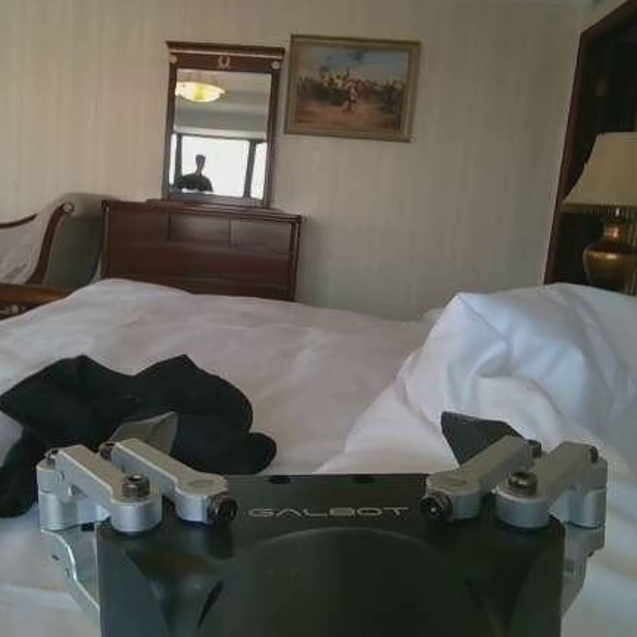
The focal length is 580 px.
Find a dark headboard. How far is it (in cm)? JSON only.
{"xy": [225, 250], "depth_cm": 326.0}
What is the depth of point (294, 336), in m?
1.302
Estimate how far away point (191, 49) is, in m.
3.502
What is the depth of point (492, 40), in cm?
345.7
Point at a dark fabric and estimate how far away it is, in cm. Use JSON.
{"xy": [72, 402], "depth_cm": 63.6}
